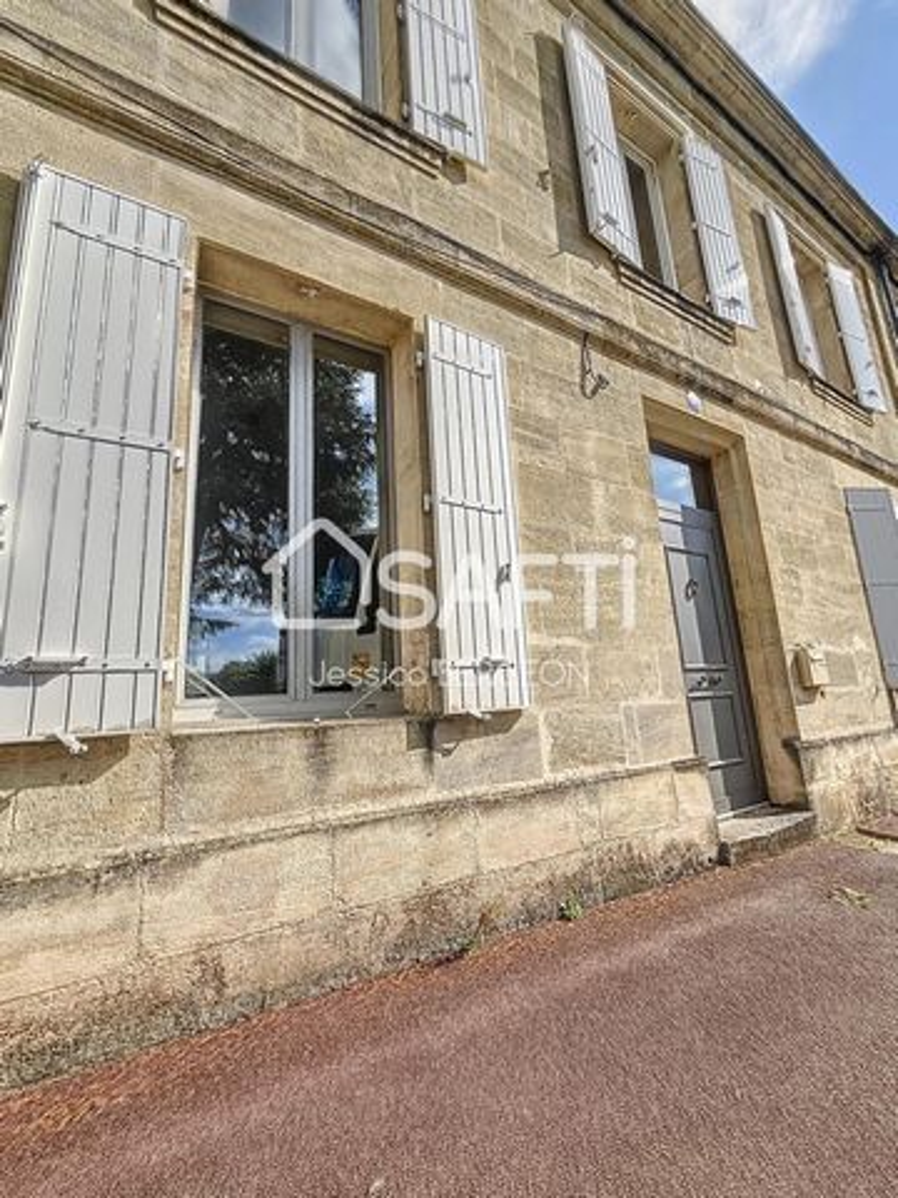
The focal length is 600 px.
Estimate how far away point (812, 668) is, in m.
4.238
